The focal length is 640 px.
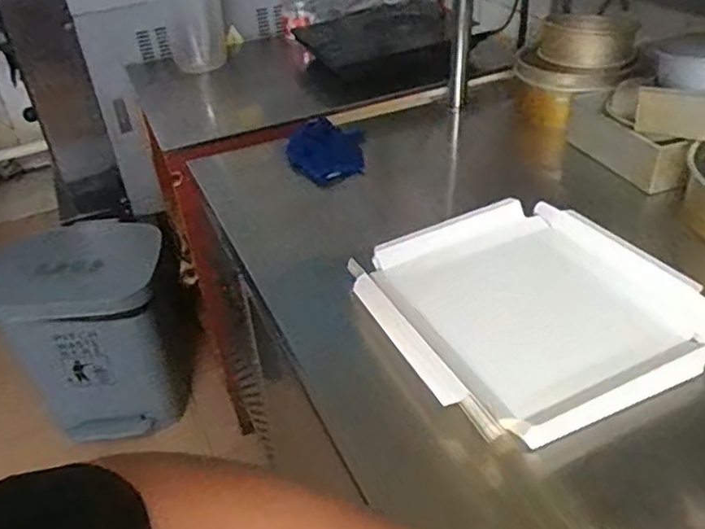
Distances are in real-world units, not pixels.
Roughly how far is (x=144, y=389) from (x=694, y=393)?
49.06 inches

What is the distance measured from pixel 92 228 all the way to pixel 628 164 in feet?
3.78

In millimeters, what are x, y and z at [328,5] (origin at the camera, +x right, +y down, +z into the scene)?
(-55, -607, 1490)

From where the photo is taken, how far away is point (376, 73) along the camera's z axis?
1.34m

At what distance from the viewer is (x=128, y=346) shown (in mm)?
1422

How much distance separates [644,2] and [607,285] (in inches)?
23.91

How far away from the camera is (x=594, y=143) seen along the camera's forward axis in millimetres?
1031

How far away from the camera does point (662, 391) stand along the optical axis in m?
0.64

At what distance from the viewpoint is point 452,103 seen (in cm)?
122.4

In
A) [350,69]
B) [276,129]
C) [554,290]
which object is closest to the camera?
[554,290]

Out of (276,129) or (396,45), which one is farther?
(396,45)

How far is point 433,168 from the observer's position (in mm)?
1309

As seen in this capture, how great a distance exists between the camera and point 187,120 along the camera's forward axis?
1541 millimetres

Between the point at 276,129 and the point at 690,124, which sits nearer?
the point at 690,124

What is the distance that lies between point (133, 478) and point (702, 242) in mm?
782

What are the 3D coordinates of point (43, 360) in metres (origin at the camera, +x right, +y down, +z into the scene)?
(-0.687, 0.214, 1.403)

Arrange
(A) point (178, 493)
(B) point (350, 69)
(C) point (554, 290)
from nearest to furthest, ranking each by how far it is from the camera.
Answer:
(A) point (178, 493)
(C) point (554, 290)
(B) point (350, 69)

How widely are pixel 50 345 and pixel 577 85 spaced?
1.17 metres

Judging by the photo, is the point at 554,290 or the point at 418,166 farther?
the point at 418,166

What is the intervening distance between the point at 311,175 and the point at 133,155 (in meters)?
0.74

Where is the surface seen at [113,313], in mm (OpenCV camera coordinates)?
(-503, 103, 1330)

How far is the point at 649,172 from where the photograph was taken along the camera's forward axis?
0.93m

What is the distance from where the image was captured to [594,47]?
3.481ft
